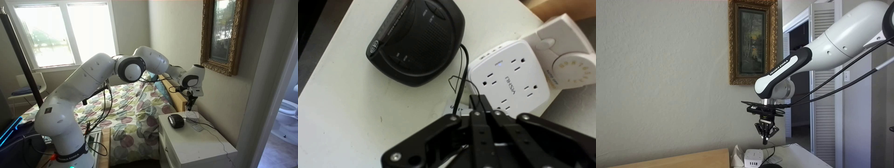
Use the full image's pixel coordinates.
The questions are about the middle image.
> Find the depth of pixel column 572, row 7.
The camera is 23.2 cm from pixel column 572, row 7.
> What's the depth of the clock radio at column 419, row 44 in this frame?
I'd say 21.8 cm.
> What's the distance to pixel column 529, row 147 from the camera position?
That's 8.4 cm.
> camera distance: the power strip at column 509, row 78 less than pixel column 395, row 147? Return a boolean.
False
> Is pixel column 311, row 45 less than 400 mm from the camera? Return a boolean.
False
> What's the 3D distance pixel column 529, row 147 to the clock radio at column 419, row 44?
Best guess: 17.5 cm.
